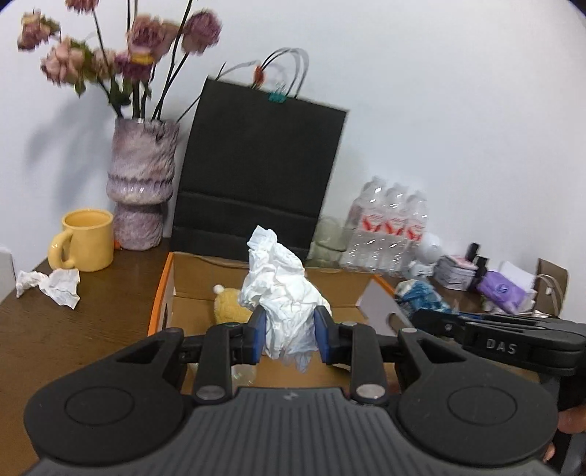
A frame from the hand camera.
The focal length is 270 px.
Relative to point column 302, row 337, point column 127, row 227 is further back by 30.9 centimeters.
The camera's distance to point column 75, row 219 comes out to 36.4 centimeters.
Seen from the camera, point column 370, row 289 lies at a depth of 45.4 centimeters.
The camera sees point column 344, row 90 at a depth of 51.0 centimeters.
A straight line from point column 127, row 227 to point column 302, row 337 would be 44.1 centimeters long.
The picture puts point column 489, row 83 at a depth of 53.1 centimeters.
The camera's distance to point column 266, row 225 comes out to 48.2 centimeters.
